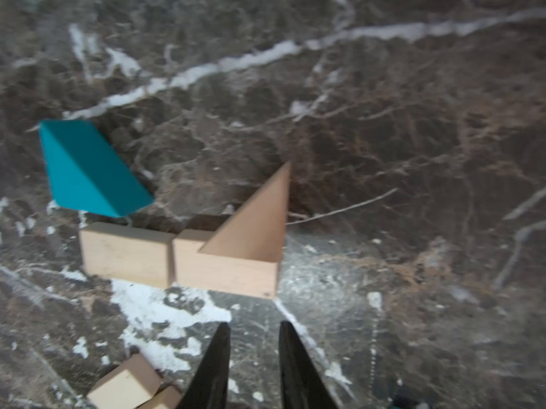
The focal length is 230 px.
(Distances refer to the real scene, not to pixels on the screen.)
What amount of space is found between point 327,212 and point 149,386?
18.1 cm

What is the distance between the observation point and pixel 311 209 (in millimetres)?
127

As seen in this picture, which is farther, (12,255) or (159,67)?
(12,255)

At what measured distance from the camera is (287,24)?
0.349 ft

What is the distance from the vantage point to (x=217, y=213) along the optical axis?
13.5 cm

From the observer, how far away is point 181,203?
13.6 cm

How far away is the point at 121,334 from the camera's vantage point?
0.17 metres

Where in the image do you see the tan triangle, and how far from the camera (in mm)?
[253, 219], 101 mm

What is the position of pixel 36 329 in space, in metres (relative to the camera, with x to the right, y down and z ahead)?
(-0.211, 0.104, 0.185)

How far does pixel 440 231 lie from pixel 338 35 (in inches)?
3.97

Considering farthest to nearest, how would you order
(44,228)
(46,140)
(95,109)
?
(44,228), (95,109), (46,140)

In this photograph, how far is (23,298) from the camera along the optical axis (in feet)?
0.58

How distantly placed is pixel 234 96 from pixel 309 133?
0.138 ft

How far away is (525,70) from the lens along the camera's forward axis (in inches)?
4.03

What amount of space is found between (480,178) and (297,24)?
107mm

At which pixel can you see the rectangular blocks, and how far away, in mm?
(126, 258), 134 mm

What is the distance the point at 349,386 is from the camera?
156 millimetres

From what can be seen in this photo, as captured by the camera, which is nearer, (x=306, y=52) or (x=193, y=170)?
(x=306, y=52)

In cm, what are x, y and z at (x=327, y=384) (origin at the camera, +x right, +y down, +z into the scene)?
(3.6, 11.3, 15.8)

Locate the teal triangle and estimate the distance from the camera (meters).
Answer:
(87, 169), 0.107 meters
